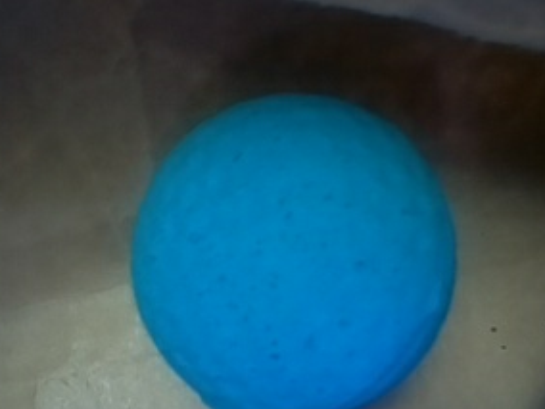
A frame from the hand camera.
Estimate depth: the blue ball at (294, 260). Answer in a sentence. Along the camera's viewing axis, the blue ball at (294, 260) is 6.6cm out.
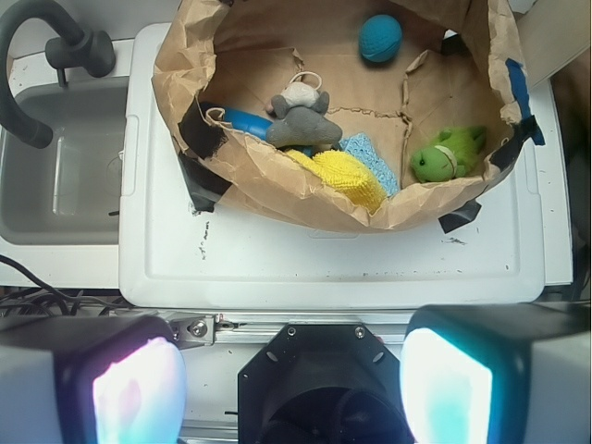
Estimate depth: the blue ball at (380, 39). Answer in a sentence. Along the camera's viewing axis, the blue ball at (380, 39) is 26.4cm out.
